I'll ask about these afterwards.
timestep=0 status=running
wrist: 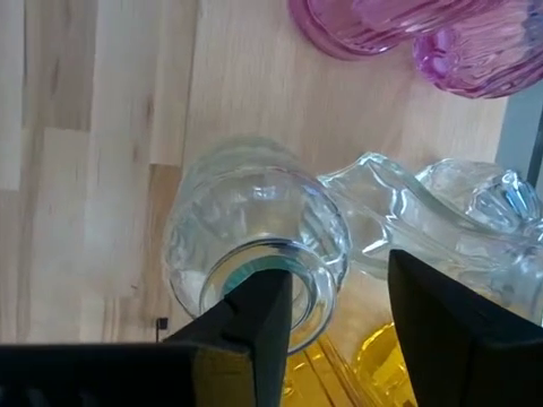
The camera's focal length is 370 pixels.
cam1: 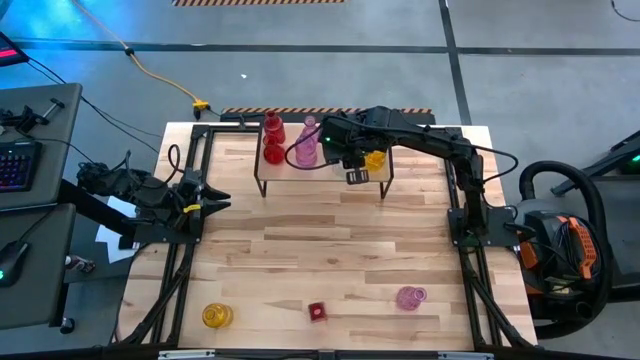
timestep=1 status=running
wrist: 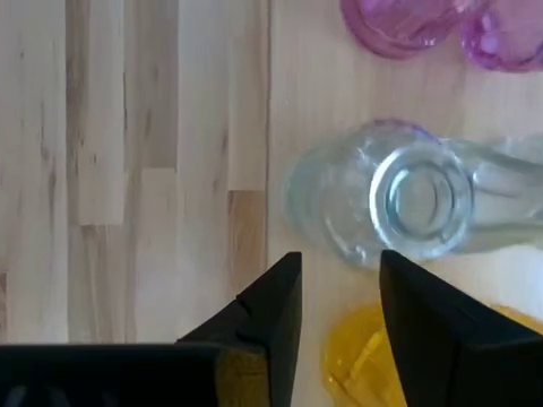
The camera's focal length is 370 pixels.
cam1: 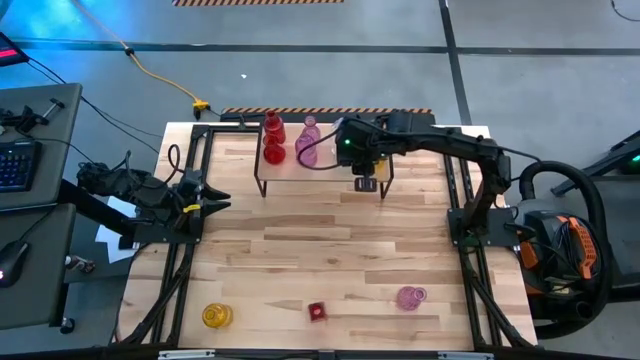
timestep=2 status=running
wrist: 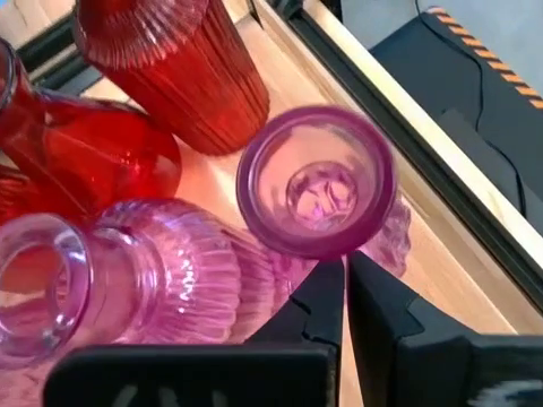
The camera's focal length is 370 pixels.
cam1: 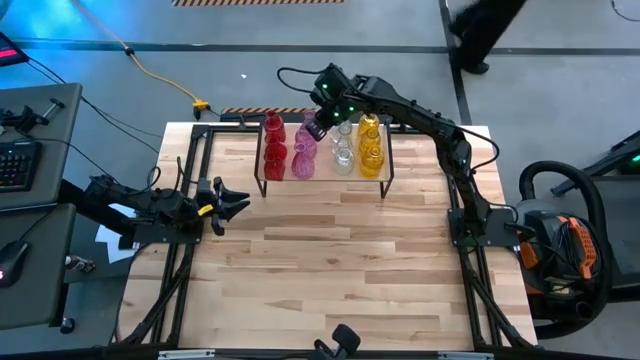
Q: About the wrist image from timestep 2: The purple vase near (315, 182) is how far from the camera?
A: Approximately 11.6cm.
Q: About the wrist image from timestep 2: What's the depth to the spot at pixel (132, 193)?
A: I'd estimate 18.8cm.
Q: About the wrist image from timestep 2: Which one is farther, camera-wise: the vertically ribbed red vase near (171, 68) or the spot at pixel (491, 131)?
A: Farther: the spot at pixel (491, 131)
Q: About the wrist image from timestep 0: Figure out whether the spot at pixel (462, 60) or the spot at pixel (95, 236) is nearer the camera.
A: Should be the spot at pixel (462, 60).
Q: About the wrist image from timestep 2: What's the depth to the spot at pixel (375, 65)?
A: Its depth is about 36.2cm.
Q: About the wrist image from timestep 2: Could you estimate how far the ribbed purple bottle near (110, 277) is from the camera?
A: Depth: 8.1cm.
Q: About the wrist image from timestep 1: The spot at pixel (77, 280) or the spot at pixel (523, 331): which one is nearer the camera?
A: I'd say the spot at pixel (523, 331).
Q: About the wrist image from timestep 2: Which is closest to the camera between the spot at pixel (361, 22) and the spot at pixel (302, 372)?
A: Should be the spot at pixel (302, 372).
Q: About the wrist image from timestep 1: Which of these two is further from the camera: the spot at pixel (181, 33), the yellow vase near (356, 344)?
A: The spot at pixel (181, 33) lies farther out.
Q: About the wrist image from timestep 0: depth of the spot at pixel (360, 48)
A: I'd say 17.2cm.
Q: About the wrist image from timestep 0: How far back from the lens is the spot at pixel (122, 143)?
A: Close to 30.3cm.
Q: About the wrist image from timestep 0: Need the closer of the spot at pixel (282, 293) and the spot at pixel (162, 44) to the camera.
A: The spot at pixel (282, 293), it seems.
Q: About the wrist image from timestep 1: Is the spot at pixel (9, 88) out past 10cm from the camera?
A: yep
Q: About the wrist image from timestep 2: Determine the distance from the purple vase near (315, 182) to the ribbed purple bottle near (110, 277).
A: It comes to 6.3cm.
